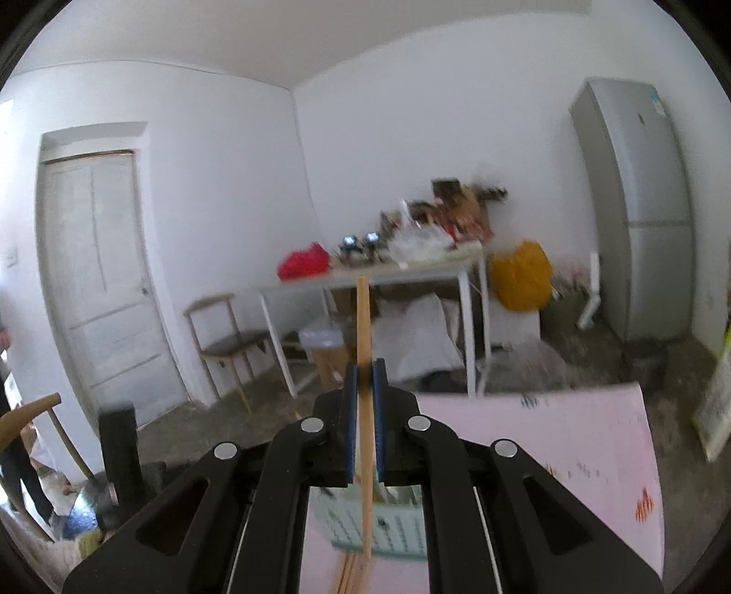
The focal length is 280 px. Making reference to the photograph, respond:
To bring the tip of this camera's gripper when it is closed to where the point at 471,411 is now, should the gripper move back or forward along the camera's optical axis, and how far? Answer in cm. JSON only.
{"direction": "forward", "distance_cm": 40.3}

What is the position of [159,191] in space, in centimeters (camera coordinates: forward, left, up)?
(144.3, 138.6, 75.5)

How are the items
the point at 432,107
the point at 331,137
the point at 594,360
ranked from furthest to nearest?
1. the point at 331,137
2. the point at 432,107
3. the point at 594,360

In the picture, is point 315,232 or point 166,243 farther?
point 315,232

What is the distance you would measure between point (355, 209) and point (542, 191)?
1647mm

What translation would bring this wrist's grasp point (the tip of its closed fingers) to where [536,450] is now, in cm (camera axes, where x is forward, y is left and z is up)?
(23.7, -29.9, -22.0)

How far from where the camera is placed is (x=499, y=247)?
1960 millimetres

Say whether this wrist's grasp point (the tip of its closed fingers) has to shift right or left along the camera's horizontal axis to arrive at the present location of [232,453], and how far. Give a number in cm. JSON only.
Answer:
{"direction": "left", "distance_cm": 3.7}

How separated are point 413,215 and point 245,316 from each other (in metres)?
1.483

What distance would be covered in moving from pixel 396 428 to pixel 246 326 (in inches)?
84.75

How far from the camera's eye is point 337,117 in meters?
2.348

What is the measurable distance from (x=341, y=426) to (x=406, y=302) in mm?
1750

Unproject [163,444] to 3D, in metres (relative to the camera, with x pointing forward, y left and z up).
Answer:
(1.242, 1.223, -0.877)

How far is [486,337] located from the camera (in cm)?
151.0

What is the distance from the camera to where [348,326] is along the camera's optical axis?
1.601 m

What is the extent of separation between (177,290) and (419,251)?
154.3cm

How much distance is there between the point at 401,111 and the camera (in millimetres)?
2036

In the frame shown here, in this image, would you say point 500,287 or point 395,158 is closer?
point 500,287

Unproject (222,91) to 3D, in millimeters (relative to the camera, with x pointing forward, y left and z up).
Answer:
(1770, 1261, 1895)

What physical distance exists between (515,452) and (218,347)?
184.8cm

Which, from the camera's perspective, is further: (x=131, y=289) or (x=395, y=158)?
(x=395, y=158)

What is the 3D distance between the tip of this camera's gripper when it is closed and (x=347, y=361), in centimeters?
146.9

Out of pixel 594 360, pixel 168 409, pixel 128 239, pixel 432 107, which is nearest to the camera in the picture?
pixel 594 360

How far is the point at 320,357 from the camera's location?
1.618m

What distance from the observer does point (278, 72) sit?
2.072m

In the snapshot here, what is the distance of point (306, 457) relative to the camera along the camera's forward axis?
70 mm

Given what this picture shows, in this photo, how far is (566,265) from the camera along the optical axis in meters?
1.703
